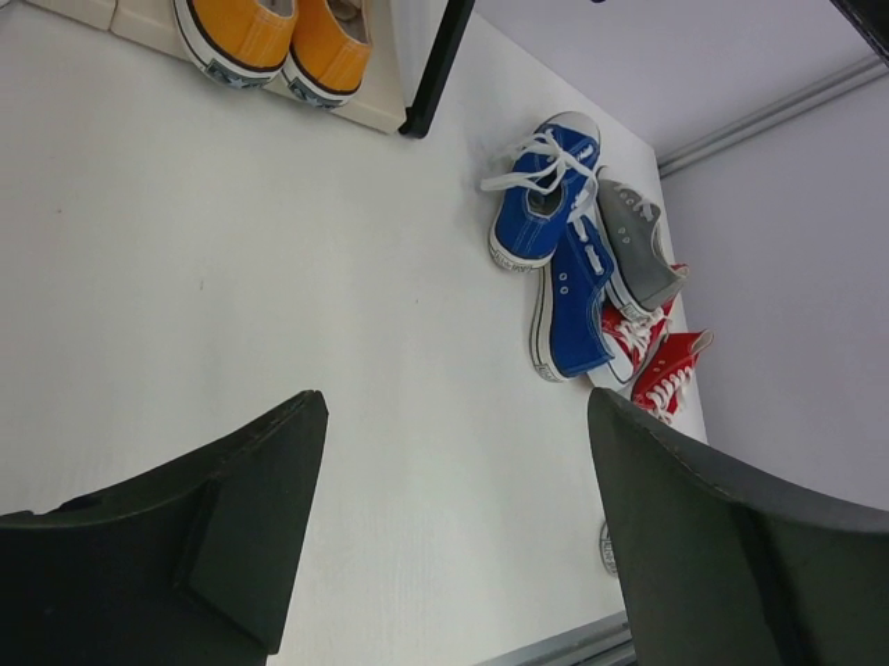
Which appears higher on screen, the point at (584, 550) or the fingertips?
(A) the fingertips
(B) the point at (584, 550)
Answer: A
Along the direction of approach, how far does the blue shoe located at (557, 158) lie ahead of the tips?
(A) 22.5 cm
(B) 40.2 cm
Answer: B
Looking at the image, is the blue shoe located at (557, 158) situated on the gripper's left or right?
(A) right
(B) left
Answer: A
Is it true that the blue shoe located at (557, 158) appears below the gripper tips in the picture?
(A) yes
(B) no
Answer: B
